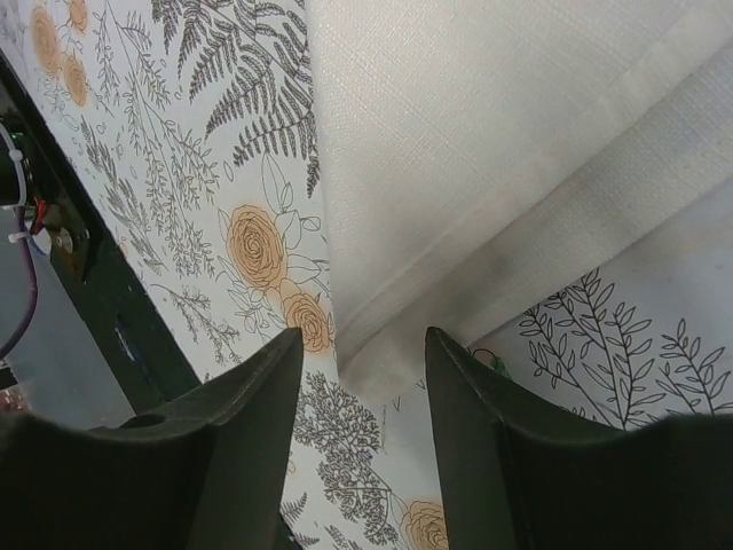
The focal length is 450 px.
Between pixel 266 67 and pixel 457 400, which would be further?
pixel 266 67

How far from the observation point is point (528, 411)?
8.0cm

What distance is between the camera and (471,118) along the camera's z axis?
0.122 m

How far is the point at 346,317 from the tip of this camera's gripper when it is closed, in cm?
1.5

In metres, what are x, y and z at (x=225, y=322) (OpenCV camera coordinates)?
(-0.075, 0.022, 0.237)

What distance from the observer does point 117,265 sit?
1.002 feet

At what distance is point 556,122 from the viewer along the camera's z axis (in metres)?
0.111

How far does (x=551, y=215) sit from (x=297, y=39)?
0.105 meters

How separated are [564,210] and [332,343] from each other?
0.106 m

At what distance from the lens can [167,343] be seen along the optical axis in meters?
0.290

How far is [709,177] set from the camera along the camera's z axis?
9.6 centimetres

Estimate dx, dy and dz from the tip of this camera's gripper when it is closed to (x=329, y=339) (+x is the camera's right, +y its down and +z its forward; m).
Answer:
(-0.014, 0.006, 0.039)

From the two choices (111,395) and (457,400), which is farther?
(111,395)

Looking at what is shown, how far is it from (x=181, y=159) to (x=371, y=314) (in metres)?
0.133

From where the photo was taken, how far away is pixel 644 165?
0.103m

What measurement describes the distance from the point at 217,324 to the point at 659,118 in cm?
21.3

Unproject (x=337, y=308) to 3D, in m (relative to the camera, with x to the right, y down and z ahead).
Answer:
(-0.011, 0.010, 0.163)

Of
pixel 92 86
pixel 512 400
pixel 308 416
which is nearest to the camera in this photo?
pixel 512 400

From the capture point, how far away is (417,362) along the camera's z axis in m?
0.160

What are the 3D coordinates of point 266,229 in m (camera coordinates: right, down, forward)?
(-0.043, -0.022, 0.194)

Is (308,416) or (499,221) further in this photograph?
(308,416)

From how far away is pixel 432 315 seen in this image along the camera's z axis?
0.487ft

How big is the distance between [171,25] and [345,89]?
112 mm

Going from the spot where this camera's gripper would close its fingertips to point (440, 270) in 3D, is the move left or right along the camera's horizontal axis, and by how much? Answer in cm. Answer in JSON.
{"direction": "right", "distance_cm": 2.4}

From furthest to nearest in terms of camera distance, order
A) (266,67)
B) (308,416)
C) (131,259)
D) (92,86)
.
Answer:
(131,259) > (92,86) > (308,416) > (266,67)

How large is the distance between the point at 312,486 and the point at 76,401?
371mm

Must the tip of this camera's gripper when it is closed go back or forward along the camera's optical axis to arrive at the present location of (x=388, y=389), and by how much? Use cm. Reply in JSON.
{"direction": "forward", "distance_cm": 2.3}
